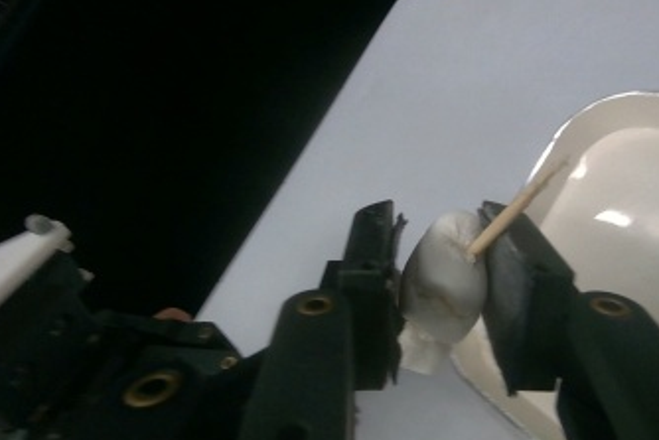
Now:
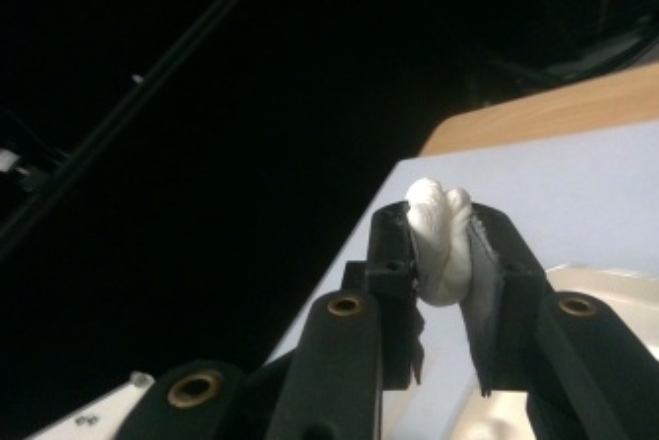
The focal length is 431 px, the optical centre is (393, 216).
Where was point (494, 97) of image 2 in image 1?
out of view
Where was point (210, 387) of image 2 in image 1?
on the gripper
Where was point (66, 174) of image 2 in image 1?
[3, 24]
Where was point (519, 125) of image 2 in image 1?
out of view
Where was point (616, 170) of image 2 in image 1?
out of view
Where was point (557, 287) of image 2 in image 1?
[608, 126]
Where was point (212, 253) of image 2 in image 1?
[192, 123]
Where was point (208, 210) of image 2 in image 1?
[182, 73]
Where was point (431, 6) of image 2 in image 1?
out of view
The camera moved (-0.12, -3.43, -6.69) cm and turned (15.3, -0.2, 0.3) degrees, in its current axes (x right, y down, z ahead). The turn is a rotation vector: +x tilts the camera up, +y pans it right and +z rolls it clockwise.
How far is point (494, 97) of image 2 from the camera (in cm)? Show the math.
Same point in image 1: out of view, so can't triangulate
Depth ≈ 143.2 cm
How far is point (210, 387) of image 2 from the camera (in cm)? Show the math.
Same point in image 1: it moves with the camera, so can't triangulate
Depth ≈ 5.8 cm
